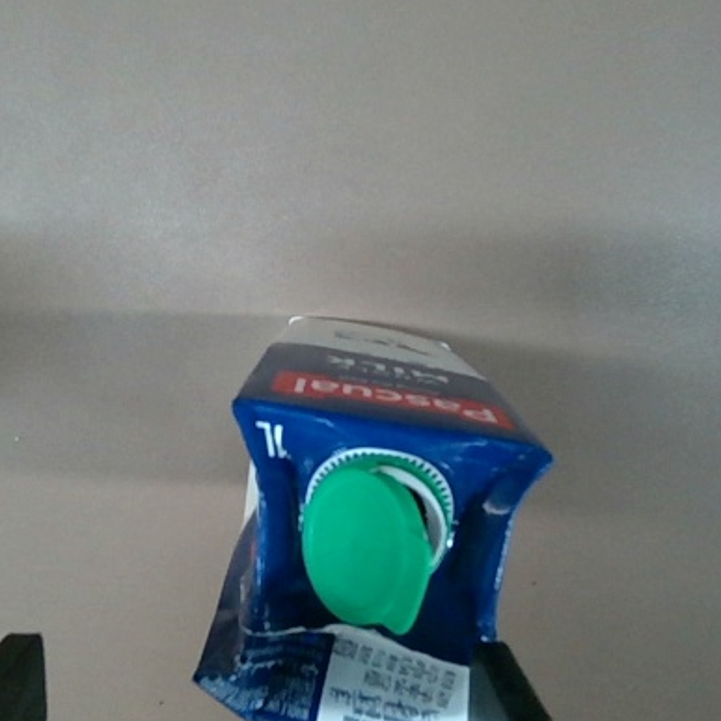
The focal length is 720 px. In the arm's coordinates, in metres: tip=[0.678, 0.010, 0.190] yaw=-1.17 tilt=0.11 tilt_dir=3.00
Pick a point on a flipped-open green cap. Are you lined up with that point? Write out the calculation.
Flipped-open green cap: pixel (369, 552)
Spot straight below the gripper: (258, 679)
Error right in the image ≈ 0.025 m
Error up in the image ≈ 0.037 m
Image right, in the arm's axes = (cos(yaw), sin(yaw)) = (cos(-1.17), sin(-1.17)) = (0.390, -0.921)
Image up, in the arm's axes = (-sin(yaw), cos(yaw)) = (0.921, 0.390)
Move = error right × image right + error up × image up = 0.025 × (0.390, -0.921) + 0.037 × (0.921, 0.390) = (0.044, -0.009) m
Goal = tip + move = (0.678, 0.010) + (0.044, -0.009) = (0.722, 0.001) m
Distance to move = √(0.044² + (-0.009)²) = 0.045 m
Lined up (within 0.02 m)? 0.045 ≥ 0.02, so no
